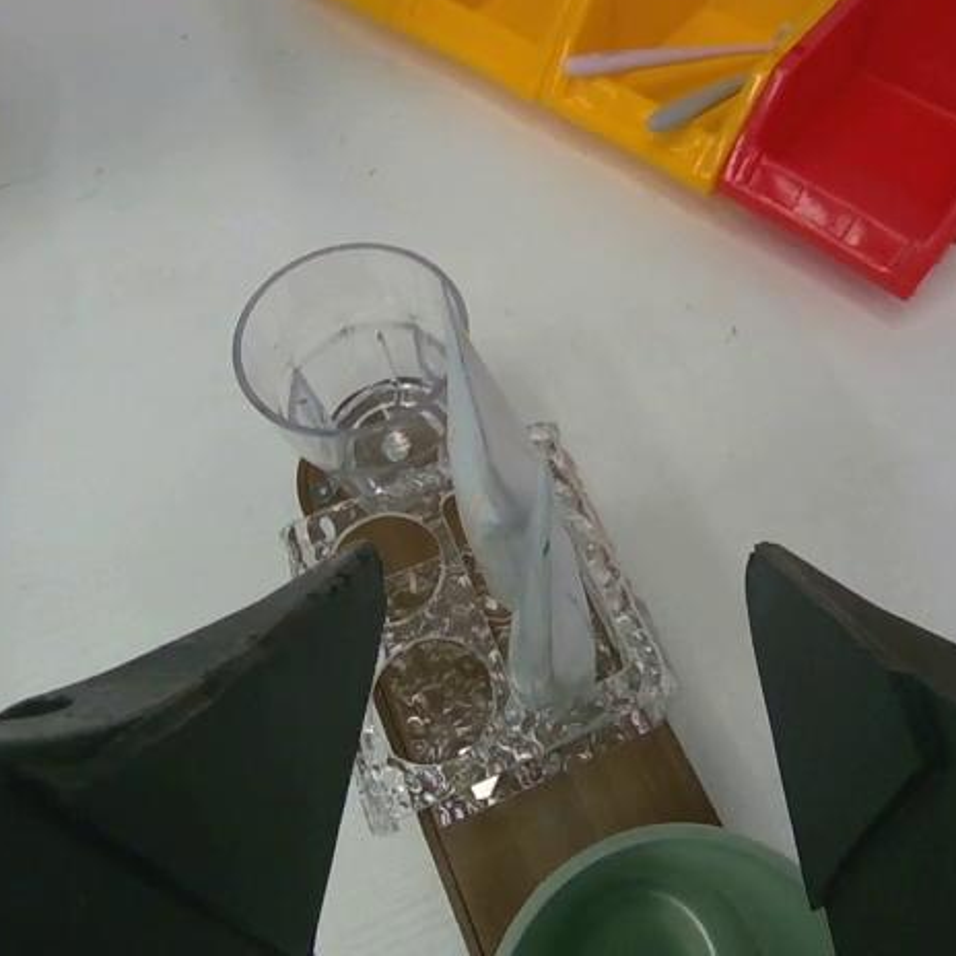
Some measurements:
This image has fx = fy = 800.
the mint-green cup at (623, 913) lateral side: Right
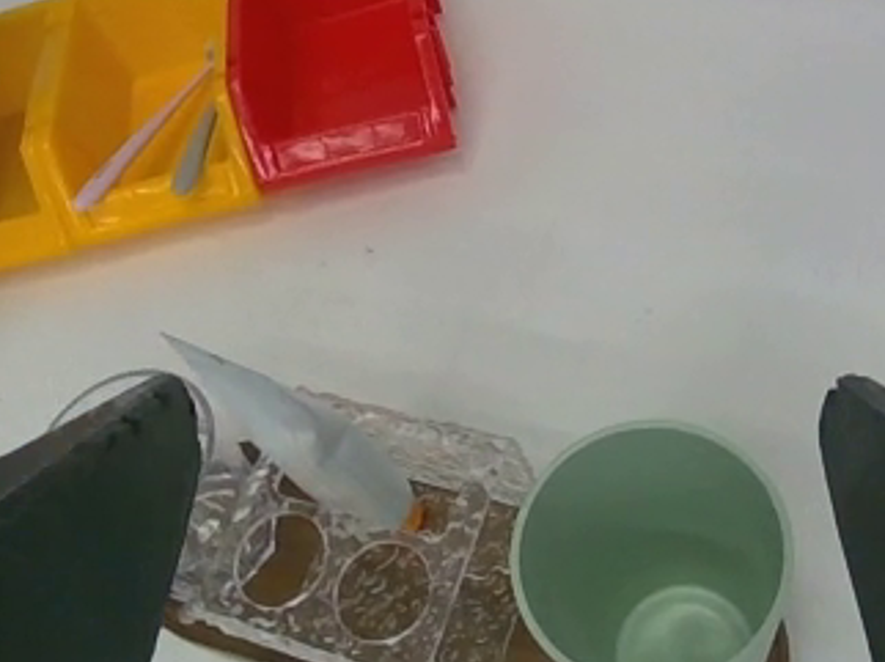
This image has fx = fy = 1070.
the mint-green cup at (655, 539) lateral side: Right
